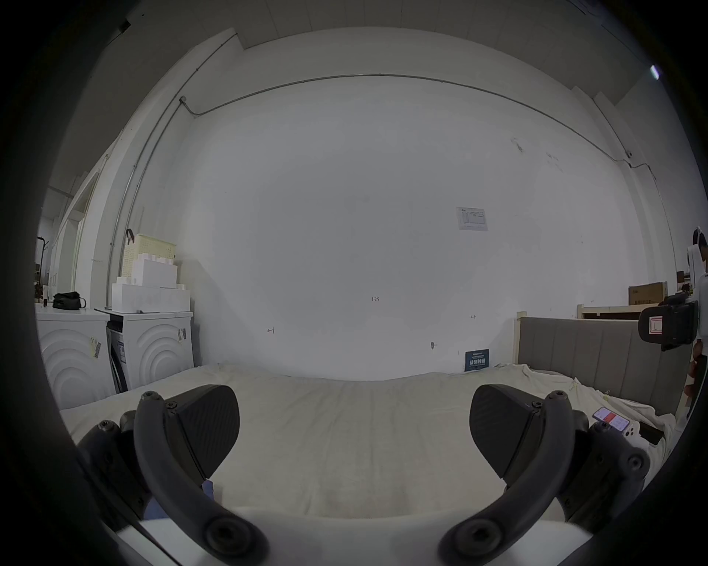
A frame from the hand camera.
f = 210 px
| depth reading for the point at (395, 262) (meters) | 1.20 |
| depth of the point at (358, 137) (meters) | 1.31 |
| the point at (509, 249) depth estimate (meters) | 1.16 |
| range the point at (447, 176) to the point at (489, 407) (meters) | 1.53 |
| depth at the point at (335, 164) (meters) | 1.29 |
| farther of the point at (489, 407) and the point at (321, 159) | point at (321, 159) |
